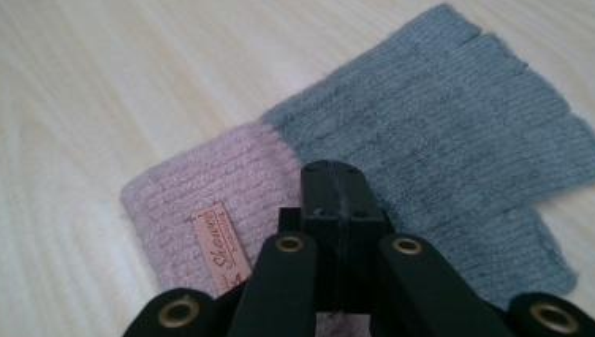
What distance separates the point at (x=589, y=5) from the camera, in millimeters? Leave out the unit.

157

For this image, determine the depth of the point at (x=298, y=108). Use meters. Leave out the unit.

0.129

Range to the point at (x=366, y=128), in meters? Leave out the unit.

0.116

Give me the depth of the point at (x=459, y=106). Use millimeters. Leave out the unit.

120

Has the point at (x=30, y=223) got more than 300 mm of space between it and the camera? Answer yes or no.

No.

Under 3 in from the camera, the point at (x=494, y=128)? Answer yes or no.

No.

